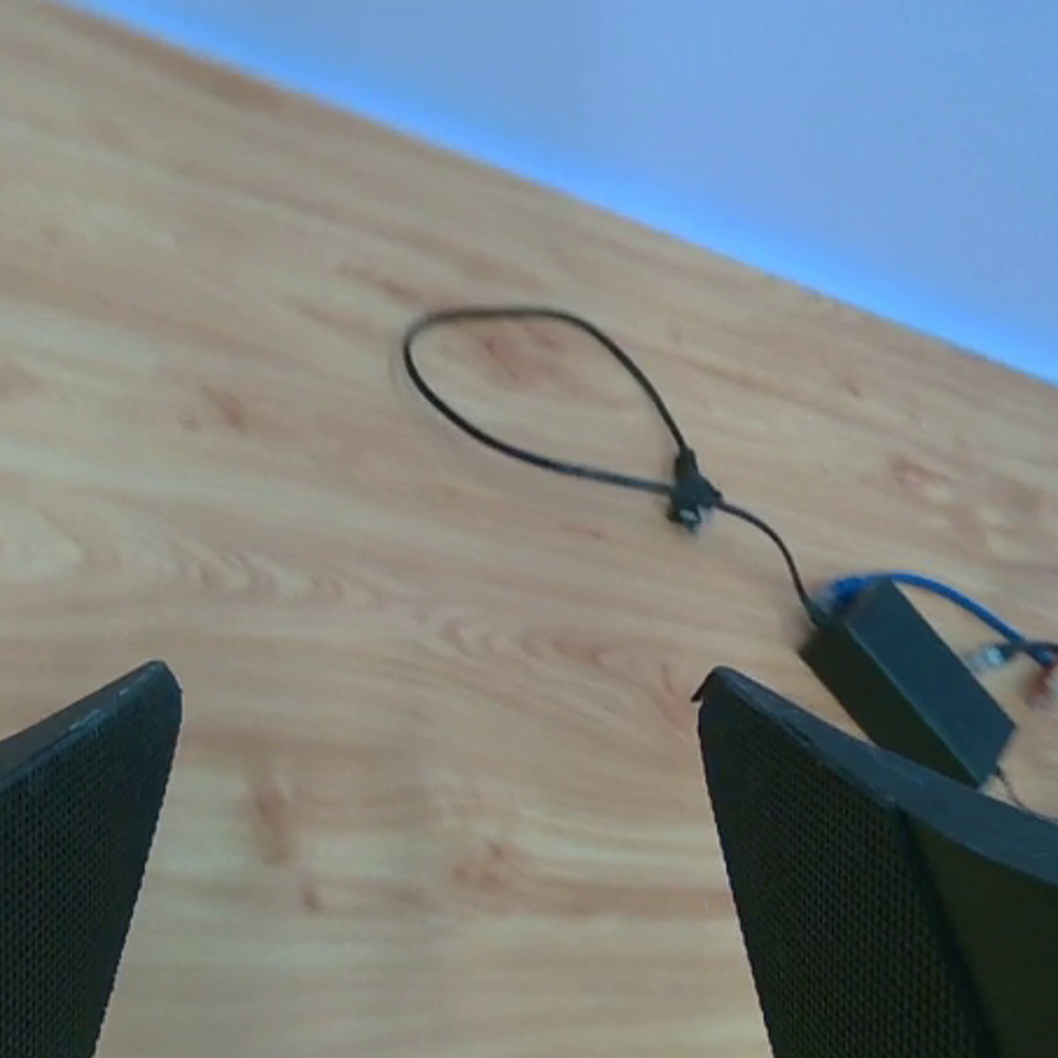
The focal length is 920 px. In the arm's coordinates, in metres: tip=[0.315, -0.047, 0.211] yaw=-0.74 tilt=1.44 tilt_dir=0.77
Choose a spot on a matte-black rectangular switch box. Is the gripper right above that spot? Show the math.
Matte-black rectangular switch box: pixel (881, 659)
Going straight down, the gripper lands at: (206, 921)
Gap right in the picture ≈ 0.309 m
Gap up in the picture ≈ 0.142 m
Picture right, in the arm's axes = (cos(yaw), sin(yaw)) = (cos(-0.74), sin(-0.74)) = (0.738, -0.674)
Picture up, in the arm's axes = (-sin(yaw), cos(yaw)) = (0.674, 0.738)
Move = gap right × picture right + gap up × picture up = 0.309 × (0.738, -0.674) + 0.142 × (0.674, 0.738) = (0.324, -0.103) m
Target = tip + move = (0.315, -0.047) + (0.324, -0.103) = (0.639, -0.150) m
Length of the move = √(0.324² + (-0.103)²) = 0.340 m
Lined up (within 0.02 m)? 0.340 ≥ 0.02, so no
